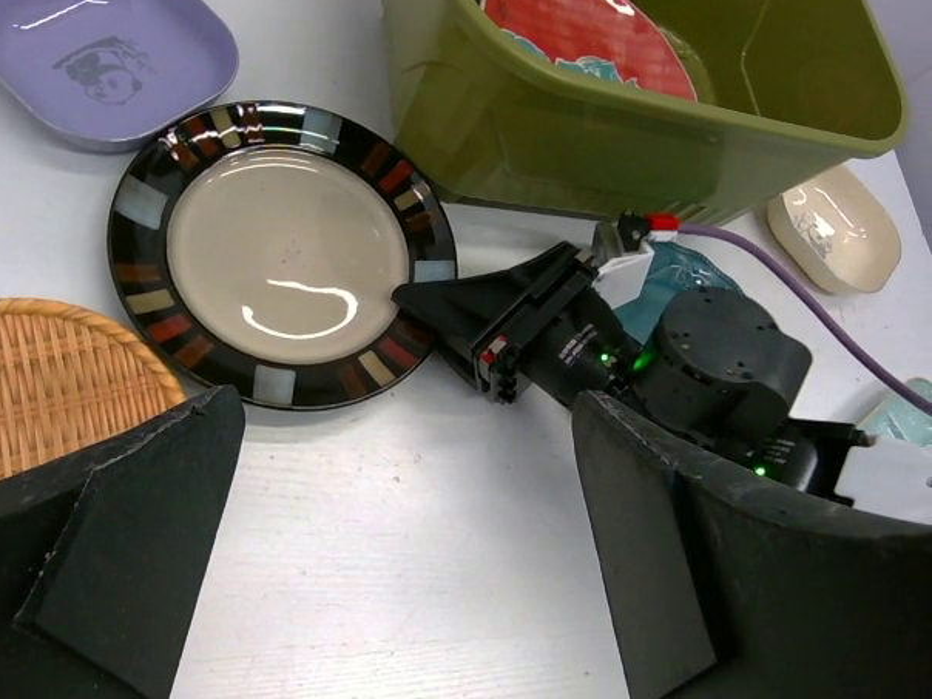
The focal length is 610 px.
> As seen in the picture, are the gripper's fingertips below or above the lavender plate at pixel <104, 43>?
In the picture, the gripper's fingertips are below the lavender plate at pixel <104, 43>.
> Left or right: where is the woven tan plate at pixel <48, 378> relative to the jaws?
That's left.
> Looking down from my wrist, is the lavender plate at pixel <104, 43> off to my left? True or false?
True
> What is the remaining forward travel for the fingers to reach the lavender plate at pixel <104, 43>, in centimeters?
That'd be 34 cm.
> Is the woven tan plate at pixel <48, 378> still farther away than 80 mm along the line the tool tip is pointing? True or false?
True
